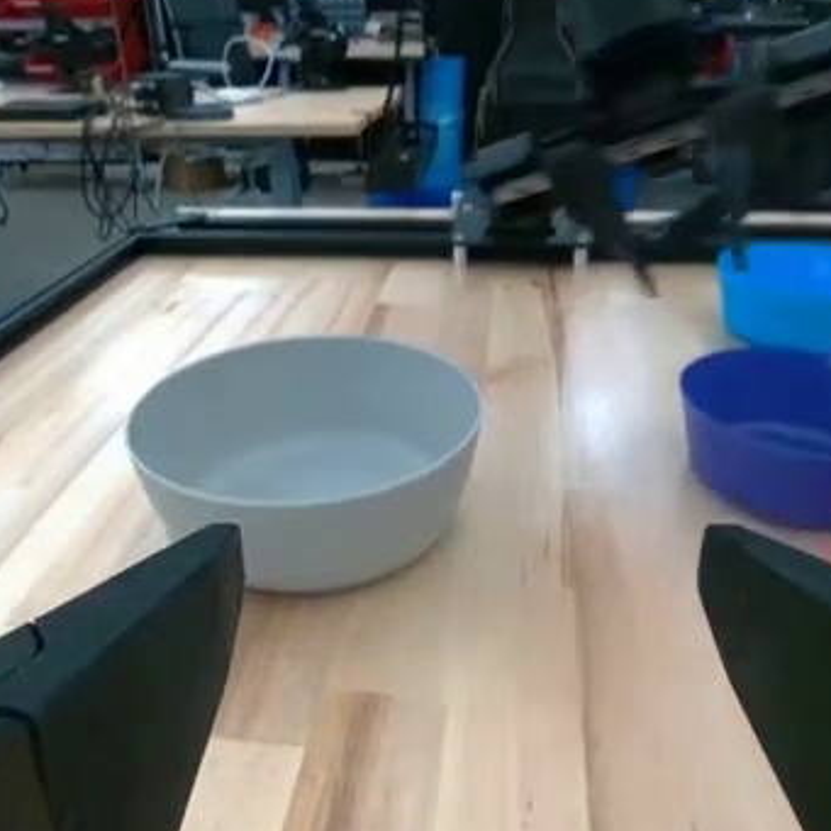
How far away is the grey bowl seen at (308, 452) from the hand's fingertips?
[A] 13 inches
[B] 8 inches

A

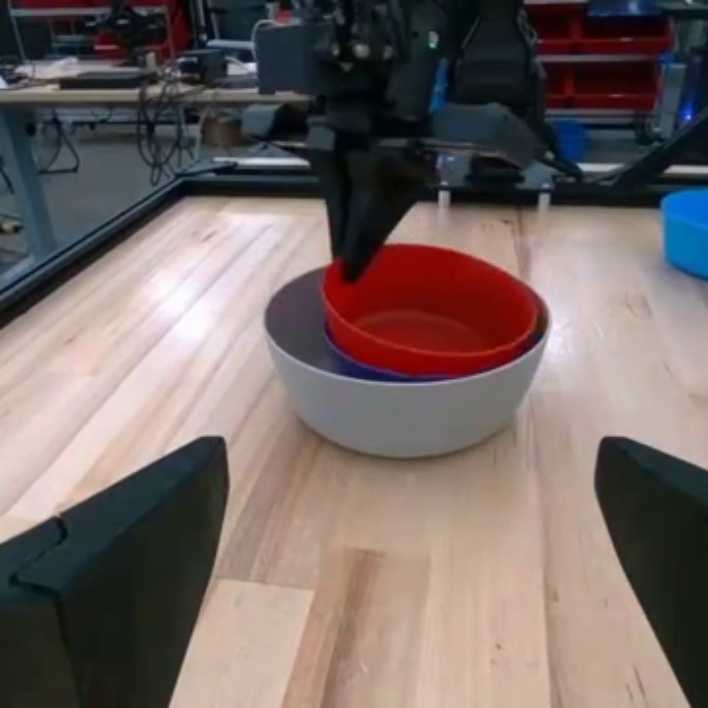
How far away is the larger grey bowl seen at (402, 417) from the hand's fingertips?
[A] 8 inches
[B] 23 inches
[C] 13 inches

A

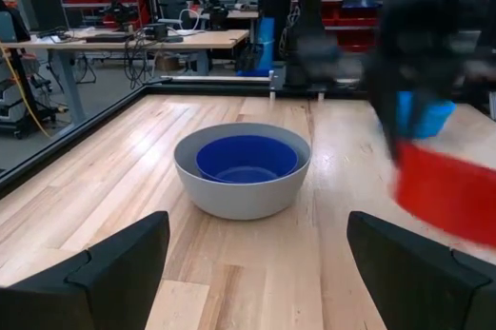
How far away is the blue bowl seen at (246, 156) from the hand's fingertips?
[A] 4 inches
[B] 7 inches
[C] 20 inches
[D] 12 inches

D

